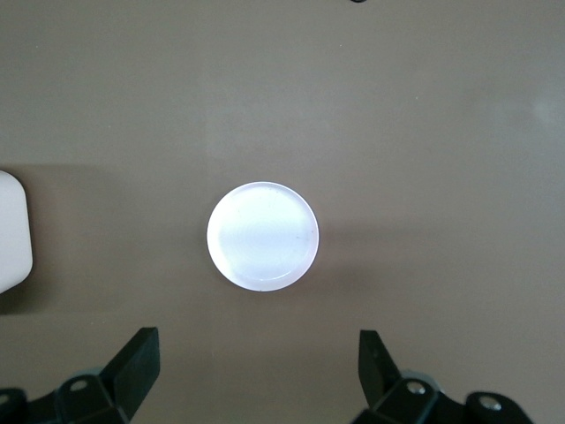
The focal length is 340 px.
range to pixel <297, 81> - 0.554m
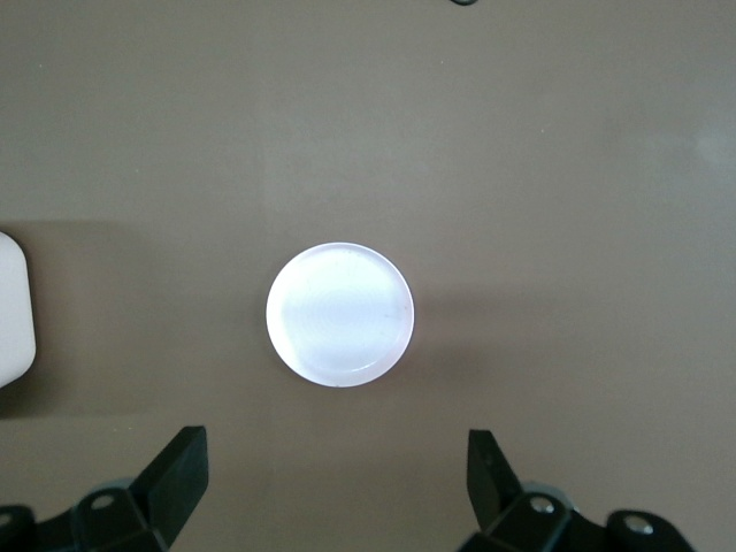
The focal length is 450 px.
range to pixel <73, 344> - 0.580m
